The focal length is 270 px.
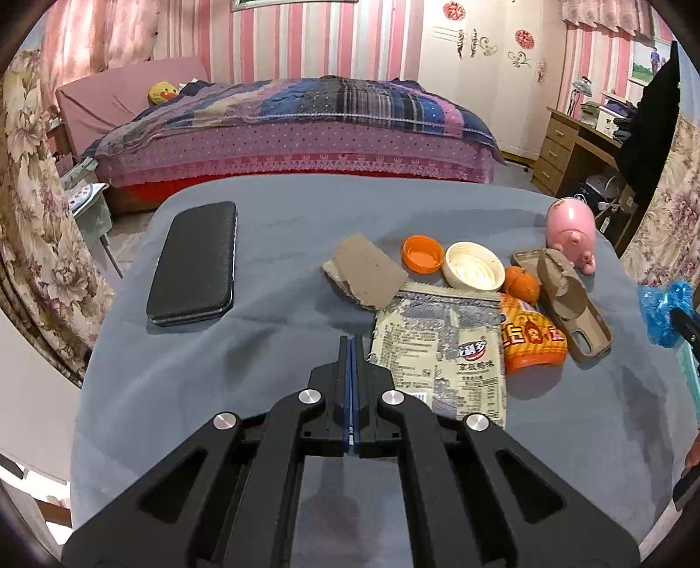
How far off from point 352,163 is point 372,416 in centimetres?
109.8

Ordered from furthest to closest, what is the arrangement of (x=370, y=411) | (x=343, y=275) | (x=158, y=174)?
1. (x=158, y=174)
2. (x=343, y=275)
3. (x=370, y=411)

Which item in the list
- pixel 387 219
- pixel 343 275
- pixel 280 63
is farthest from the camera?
pixel 280 63

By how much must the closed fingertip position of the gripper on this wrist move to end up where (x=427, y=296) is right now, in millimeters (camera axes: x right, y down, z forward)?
(60, -20, 72)

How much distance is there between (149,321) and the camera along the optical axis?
18.1 cm

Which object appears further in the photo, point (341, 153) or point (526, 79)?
point (526, 79)

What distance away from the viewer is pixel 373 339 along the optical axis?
0.602 ft

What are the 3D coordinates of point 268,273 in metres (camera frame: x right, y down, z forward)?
(-0.069, -0.004, 0.224)

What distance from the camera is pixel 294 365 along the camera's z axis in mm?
170

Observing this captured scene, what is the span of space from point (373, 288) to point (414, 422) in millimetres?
130

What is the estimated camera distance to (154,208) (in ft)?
3.87

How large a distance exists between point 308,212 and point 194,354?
0.19 meters

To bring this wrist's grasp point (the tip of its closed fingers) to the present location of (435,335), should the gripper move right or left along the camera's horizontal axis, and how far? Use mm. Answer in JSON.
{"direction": "right", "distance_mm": 60}

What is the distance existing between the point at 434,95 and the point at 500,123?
1.30 m

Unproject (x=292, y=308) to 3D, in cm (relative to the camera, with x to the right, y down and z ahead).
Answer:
(-4.2, 2.3, 19.9)

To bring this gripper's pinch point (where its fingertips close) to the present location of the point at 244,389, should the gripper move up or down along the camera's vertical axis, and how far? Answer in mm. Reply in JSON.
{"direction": "down", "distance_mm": 37}

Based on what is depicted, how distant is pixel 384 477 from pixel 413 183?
0.35 m

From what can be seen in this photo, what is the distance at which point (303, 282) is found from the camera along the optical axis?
211mm

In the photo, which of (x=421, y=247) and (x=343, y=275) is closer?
(x=343, y=275)

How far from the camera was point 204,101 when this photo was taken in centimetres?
115.6

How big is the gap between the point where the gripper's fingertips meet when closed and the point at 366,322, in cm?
6.8

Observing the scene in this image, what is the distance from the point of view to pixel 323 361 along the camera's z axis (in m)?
0.17

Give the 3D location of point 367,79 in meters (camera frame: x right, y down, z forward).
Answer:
(0.185, -2.092, 2.283)

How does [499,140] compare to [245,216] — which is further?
[499,140]

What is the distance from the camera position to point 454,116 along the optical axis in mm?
919

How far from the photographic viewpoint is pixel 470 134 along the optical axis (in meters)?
0.93

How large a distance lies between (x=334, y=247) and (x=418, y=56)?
8.659 feet
